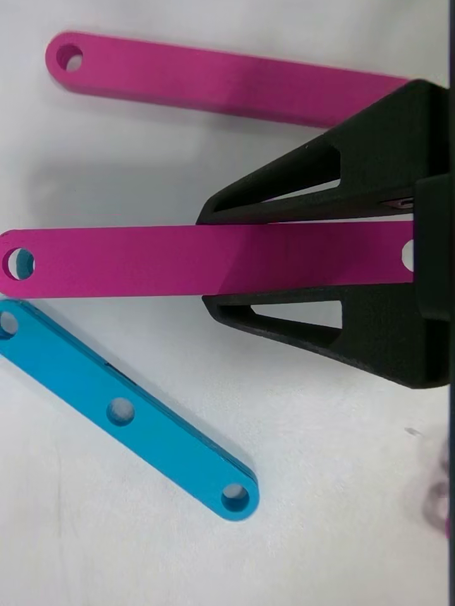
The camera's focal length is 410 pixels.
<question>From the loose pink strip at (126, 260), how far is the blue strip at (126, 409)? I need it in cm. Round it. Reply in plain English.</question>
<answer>The estimated distance from the blue strip at (126, 409) to the loose pink strip at (126, 260) is 6 centimeters.</answer>
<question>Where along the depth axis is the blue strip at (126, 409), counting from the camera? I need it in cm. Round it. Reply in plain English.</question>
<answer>By my estimate, the blue strip at (126, 409) is 15 centimeters from the camera.</answer>
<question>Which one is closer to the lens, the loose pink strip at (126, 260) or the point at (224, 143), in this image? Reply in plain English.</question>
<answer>Out of the loose pink strip at (126, 260) and the point at (224, 143), closest to the camera is the loose pink strip at (126, 260).</answer>
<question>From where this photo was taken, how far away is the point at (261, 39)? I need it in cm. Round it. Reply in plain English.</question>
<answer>The estimated depth of the point at (261, 39) from the camera is 14 centimeters.</answer>
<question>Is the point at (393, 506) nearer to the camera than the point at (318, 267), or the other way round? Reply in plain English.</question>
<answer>Of the two, the point at (318, 267) and the point at (393, 506), the one nearest the camera is the point at (318, 267).</answer>
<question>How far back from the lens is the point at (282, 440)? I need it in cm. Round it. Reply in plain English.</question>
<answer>By my estimate, the point at (282, 440) is 15 centimeters from the camera.</answer>
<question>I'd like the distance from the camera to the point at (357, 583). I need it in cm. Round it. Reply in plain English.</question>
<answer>The distance between the lens and the point at (357, 583) is 15 centimeters.</answer>
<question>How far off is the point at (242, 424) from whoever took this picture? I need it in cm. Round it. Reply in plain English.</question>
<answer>Measured from the camera, the point at (242, 424) is 15 centimeters away.</answer>
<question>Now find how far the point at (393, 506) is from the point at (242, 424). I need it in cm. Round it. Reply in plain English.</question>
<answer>In the real scene, the point at (242, 424) and the point at (393, 506) are separated by 6 centimeters, point to point.</answer>
